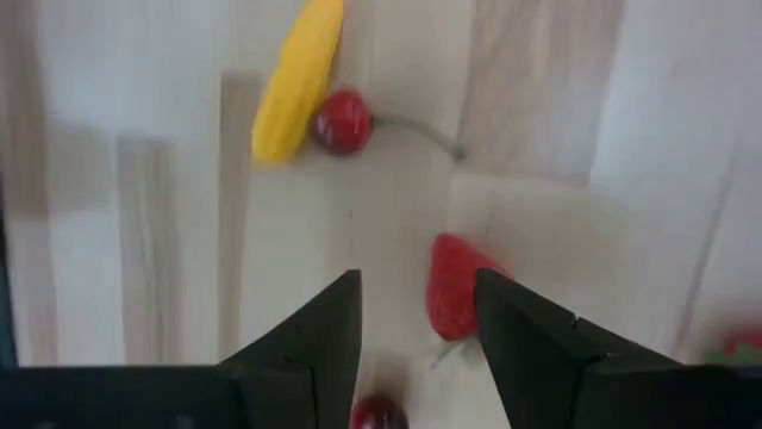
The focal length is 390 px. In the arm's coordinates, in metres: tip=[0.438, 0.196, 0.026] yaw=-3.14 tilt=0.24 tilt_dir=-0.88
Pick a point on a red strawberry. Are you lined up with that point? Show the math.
Red strawberry: pixel (450, 287)
Going straight down, the gripper lands at: (425, 251)
Gap right in the image ~ 0.009 m
Gap up in the image ~ -0.010 m
Image right, in the arm's axes = (cos(yaw), sin(yaw)) = (cos(-3.14), sin(-3.14)) = (-1.000, -0.002)
Image up, in the arm's axes = (-sin(yaw), cos(yaw)) = (0.002, -1.000)
Move = gap right * image right + gap up * image up = 0.009 * (-1.000, -0.002) + (-0.010) * (0.002, -1.000) = (-0.009, 0.010) m
Goal = tip + move = (0.438, 0.196) + (-0.009, 0.010) = (0.429, 0.206) m
Length of the move = sqrt((-0.009)**2 + 0.010**2) = 0.013 m
Lined up (within 0.02 m)? 0.013 < 0.02, so yes
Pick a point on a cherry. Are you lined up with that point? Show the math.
Cherry: pixel (342, 122)
Going straight down, the gripper lands at: (425, 251)
Gap right in the image ~ -0.028 m
Gap up in the image ~ 0.046 m
Image right, in the arm's axes = (cos(yaw), sin(yaw)) = (cos(-3.14), sin(-3.14)) = (-1.000, -0.002)
Image up, in the arm's axes = (-sin(yaw), cos(yaw)) = (0.002, -1.000)
Move = gap right * image right + gap up * image up = -0.028 * (-1.000, -0.002) + 0.046 * (0.002, -1.000) = (0.028, -0.046) m
Goal = tip + move = (0.438, 0.196) + (0.028, -0.046) = (0.466, 0.150) m
Length of the move = sqrt(0.028**2 + (-0.046)**2) = 0.054 m
Lined up (within 0.02 m)? 0.054 >= 0.02, so no
